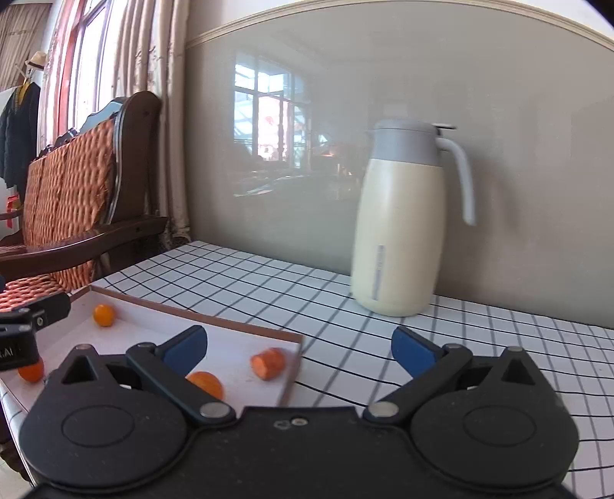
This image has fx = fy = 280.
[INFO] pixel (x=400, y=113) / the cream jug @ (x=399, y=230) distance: 0.232 m
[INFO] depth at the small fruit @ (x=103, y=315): 0.321 m
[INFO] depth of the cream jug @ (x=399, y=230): 0.355 m
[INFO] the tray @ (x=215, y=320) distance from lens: 0.303 m
